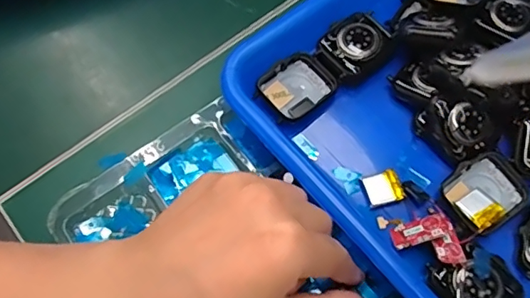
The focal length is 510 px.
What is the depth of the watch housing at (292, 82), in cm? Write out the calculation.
Endpoints: (272, 106), (319, 62)
True size ≈ 3.9 cm
Size in the image = sqrt((319 - 272)^2 + (106 - 62)^2) = 64 px
Distance = focal length * true size / size in the image = 510 * 3.9 / 64 = 31.1 cm
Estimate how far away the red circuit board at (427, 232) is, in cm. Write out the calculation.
Endpoints: (434, 206), (463, 263)
True size ≈ 3.3 cm
Size in the image = sqrt((463 - 434)^2 + (263 - 206)^2) = 64 px
Distance = focal length * true size / size in the image = 510 * 3.3 / 64 = 26.3 cm
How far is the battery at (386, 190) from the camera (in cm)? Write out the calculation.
Endpoints: (366, 195), (400, 182)
True size ≈ 2.0 cm
Size in the image = sqrt((400 - 366)^2 + (195 - 182)^2) = 36 px
Distance = focal length * true size / size in the image = 510 * 2.0 / 36 = 28.3 cm
